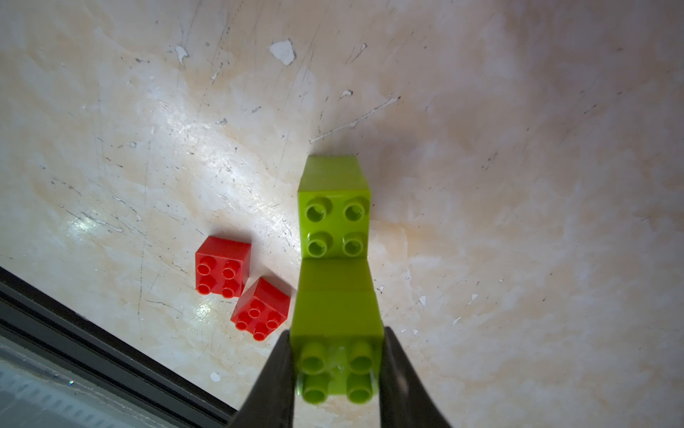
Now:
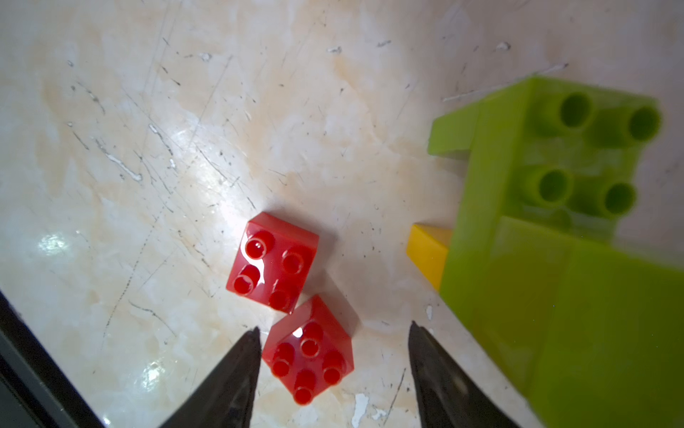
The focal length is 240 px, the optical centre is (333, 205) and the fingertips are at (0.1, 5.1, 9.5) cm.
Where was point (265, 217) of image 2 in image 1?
[210, 241]
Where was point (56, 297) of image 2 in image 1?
[101, 304]
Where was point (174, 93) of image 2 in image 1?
[121, 173]
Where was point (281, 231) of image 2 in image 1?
[218, 254]
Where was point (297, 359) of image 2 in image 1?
[251, 319]
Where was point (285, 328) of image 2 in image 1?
[242, 303]
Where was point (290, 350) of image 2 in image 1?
[245, 315]
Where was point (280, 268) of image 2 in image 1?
[222, 276]
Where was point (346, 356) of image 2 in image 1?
[282, 312]
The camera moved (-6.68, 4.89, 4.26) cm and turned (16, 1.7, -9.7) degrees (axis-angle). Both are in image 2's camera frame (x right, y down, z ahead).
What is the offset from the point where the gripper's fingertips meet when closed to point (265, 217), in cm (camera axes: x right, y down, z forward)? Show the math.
Match in image 1: (210, 241)
Lens distortion: small
Corrected for the turn = (210, 241) rotated by (-16, -1.7, 9.7) degrees = (181, 291)
Disparity in x = 181 - 265 = -84 px
Pixels from centre = 181 - 333 = -152 px
Depth = (focal length × move right - pixels from centre × move ahead) / disparity = (240 × (-6.68) - (-152) × 4.26) / (-84) = (-1603.2 - (-647.52)) / (-84) = -955.68 / (-84) = 11.4 cm
Right of the camera = (x - centre x) × depth / focal length = (265 - 333) × 11.4 / 240 = -3.2 cm
Down from the camera = (y - centre y) × depth / focal length = (217 - 205) × 11.4 / 240 = 0.6 cm
Offset = (right, down, depth) - fingertips = (-3.2, 0.6, 11.4) - (0.1, 5.1, 9.5) = (-3.3, -4.5, 1.9) cm
Between the fingers? no
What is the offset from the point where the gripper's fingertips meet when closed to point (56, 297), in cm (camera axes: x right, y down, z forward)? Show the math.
Match in image 1: (101, 304)
Lens distortion: small, but non-square pixels can throw off triangulation
Depth by eye ≈ 12.6 cm
Right of the camera ≈ -14.6 cm
Down from the camera ≈ 4.5 cm
Offset = (right, down, depth) - fingertips = (-14.6, 4.5, 12.6) - (0.1, 5.1, 9.5) = (-14.7, -0.6, 3.1) cm
Between the fingers? no
